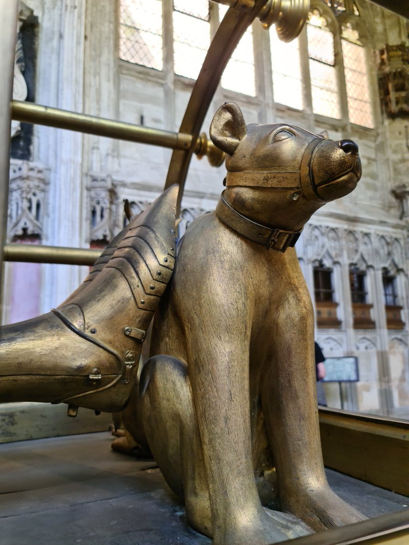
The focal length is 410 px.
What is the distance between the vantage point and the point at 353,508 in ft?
1.91

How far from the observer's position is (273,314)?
2.15 ft

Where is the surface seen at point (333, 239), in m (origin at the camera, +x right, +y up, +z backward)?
(1.35, 0.34, -4.31)

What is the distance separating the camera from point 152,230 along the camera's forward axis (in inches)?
27.2

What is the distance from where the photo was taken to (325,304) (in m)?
4.21

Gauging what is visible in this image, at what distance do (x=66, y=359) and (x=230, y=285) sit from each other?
0.82 ft

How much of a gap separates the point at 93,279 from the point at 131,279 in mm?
111

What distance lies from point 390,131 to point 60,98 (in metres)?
3.84

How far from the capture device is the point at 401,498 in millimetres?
752

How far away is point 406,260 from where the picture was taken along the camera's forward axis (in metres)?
4.66

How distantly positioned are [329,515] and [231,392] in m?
0.21

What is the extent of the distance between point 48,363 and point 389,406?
437 cm

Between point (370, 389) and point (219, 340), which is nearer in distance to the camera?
point (219, 340)

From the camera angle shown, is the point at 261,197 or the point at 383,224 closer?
the point at 261,197

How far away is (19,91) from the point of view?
293 cm

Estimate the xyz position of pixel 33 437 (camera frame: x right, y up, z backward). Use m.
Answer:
(-0.51, -0.49, -1.23)

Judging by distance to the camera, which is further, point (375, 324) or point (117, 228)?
point (375, 324)

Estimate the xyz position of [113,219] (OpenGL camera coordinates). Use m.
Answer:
(-0.71, 0.42, -3.22)

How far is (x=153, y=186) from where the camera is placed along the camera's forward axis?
136 inches

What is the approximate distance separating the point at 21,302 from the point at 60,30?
2.04 meters

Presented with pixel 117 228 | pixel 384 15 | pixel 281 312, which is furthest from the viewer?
pixel 384 15

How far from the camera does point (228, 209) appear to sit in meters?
0.65

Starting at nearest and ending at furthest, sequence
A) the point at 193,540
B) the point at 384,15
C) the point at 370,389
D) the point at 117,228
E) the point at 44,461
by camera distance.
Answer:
the point at 193,540 → the point at 44,461 → the point at 117,228 → the point at 370,389 → the point at 384,15
